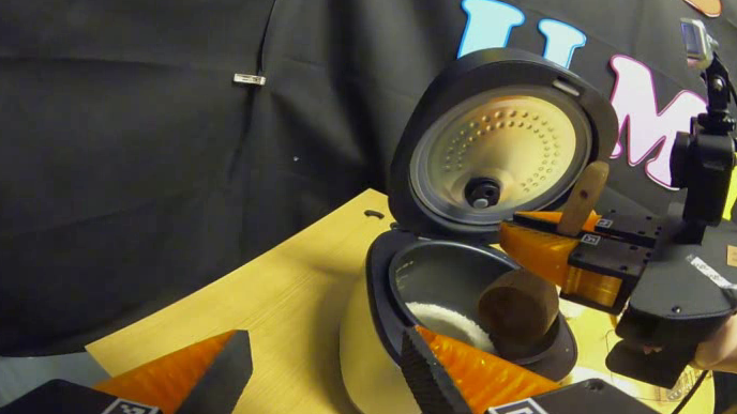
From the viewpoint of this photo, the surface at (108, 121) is 525 mm away.
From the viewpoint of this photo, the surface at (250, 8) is 712 mm away.
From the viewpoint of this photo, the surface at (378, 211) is 827 mm away.
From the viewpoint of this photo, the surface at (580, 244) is 168 mm away.
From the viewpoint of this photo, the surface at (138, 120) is 594 mm away.
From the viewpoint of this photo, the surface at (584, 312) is 609 mm away.
